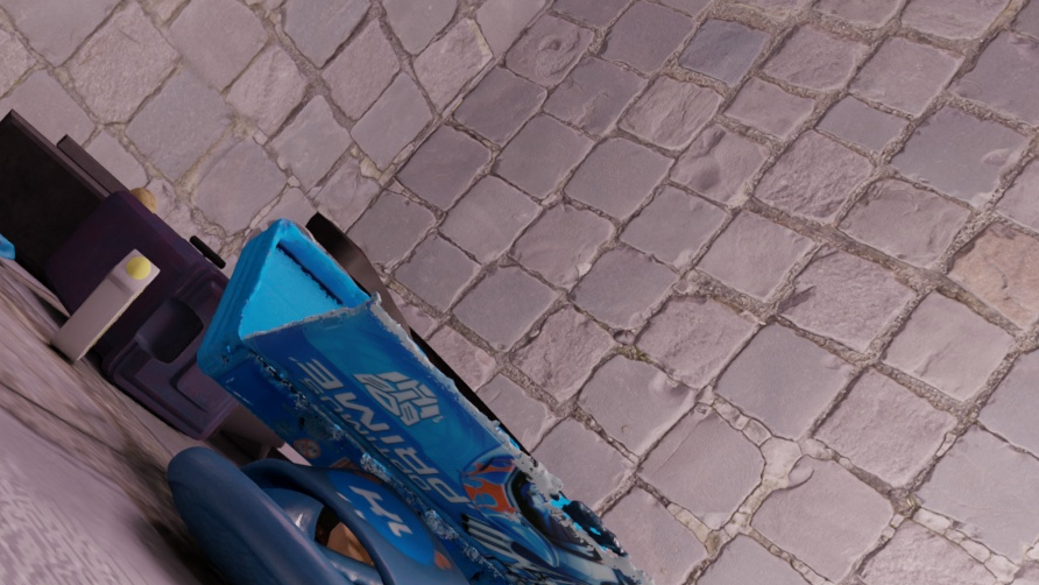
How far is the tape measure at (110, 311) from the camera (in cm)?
54.3
